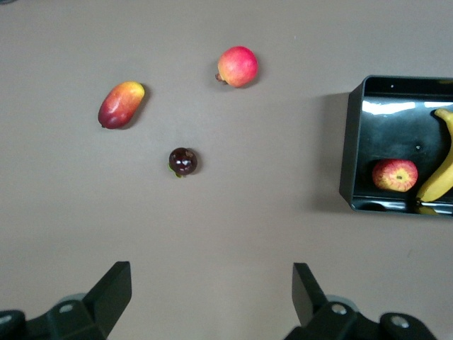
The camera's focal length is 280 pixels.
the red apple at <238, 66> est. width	3.0 in.
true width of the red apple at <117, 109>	2.5 in.
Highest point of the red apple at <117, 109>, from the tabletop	2.2 in.
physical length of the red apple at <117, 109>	4.5 in.
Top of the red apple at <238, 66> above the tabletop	2.9 in.
